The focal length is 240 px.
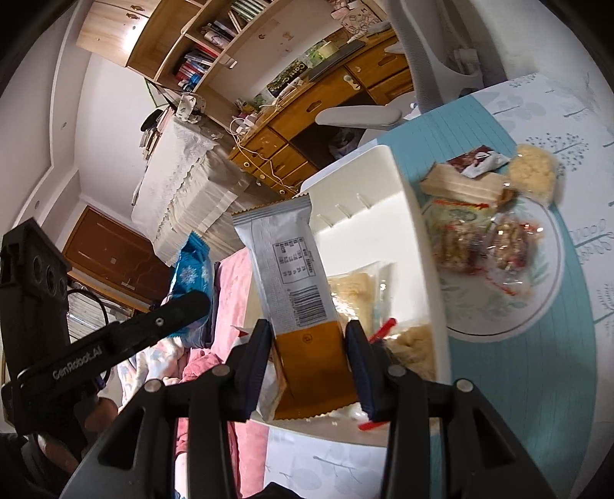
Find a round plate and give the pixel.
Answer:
[512, 308]

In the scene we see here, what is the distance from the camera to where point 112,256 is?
7.929 ft

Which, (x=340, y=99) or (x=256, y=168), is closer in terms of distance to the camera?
(x=340, y=99)

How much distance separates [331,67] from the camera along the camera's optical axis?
28.69 inches

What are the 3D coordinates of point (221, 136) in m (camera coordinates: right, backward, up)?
(-0.553, -1.270, 0.817)

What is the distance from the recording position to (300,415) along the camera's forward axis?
0.325 ft

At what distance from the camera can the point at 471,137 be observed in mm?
257

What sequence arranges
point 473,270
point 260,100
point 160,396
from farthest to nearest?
1. point 260,100
2. point 473,270
3. point 160,396

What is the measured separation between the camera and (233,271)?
3.046 ft

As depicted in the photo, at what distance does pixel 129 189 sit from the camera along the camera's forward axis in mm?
2085

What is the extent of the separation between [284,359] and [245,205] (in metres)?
1.43

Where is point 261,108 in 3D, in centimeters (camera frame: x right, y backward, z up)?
(-29.4, -123.7, 99.1)

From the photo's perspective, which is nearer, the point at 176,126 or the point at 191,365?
the point at 191,365

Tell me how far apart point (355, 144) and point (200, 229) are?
4.131ft

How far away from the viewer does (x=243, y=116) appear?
1.29m

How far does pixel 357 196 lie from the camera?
0.34 meters

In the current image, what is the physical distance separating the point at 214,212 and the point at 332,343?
5.140ft

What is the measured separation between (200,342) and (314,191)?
2.613 ft
